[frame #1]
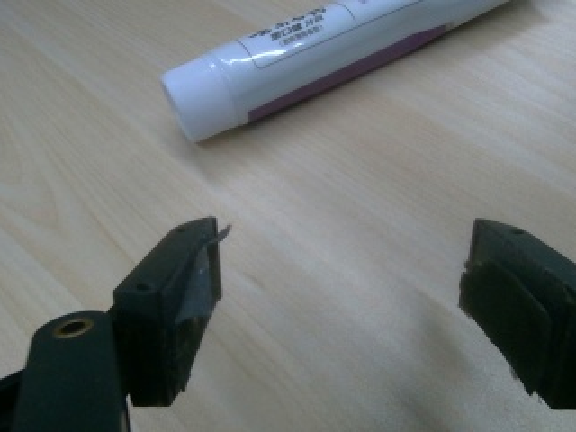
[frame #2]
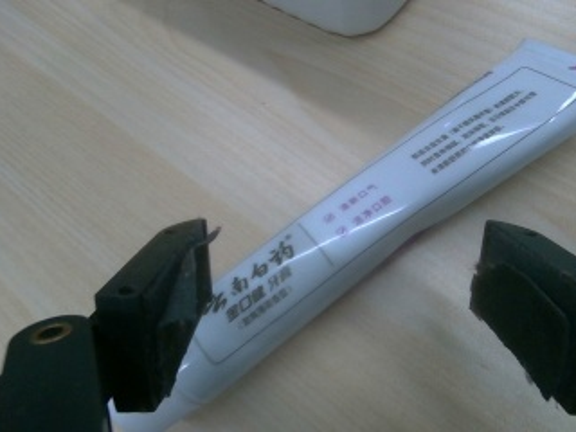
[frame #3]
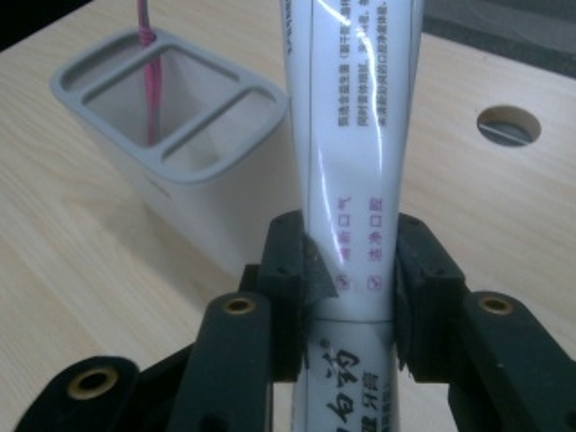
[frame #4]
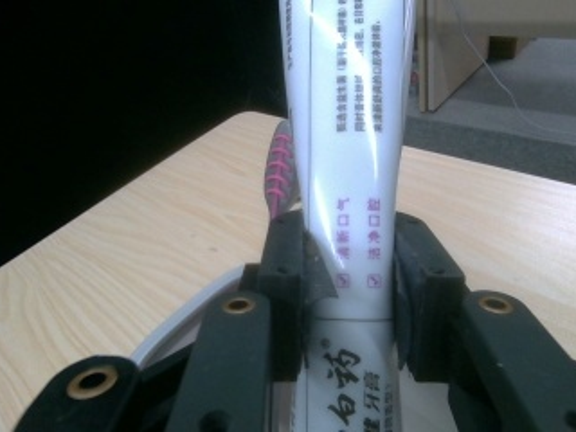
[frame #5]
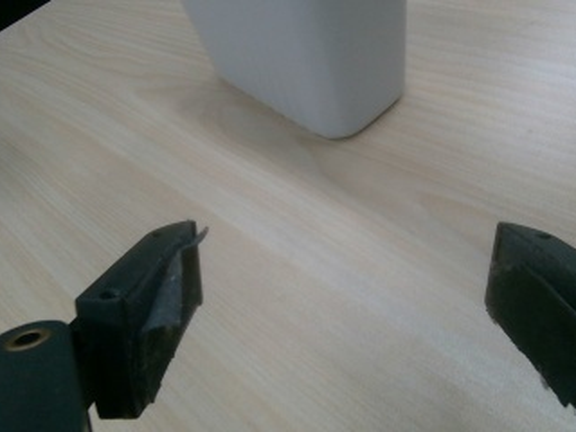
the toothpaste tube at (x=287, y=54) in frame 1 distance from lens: 0.144 m.
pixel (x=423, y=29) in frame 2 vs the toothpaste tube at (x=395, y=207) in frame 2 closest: The toothpaste tube at (x=395, y=207) in frame 2.
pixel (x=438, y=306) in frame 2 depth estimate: 0.133 m.
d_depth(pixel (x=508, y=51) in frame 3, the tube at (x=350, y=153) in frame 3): 1.244 m.
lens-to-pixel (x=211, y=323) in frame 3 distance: 0.064 m.
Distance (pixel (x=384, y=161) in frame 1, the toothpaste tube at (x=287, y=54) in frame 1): 0.054 m.
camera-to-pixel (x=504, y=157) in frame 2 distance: 0.123 m.
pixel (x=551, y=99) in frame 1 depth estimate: 0.159 m.
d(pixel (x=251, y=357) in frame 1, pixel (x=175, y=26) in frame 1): 0.167 m.
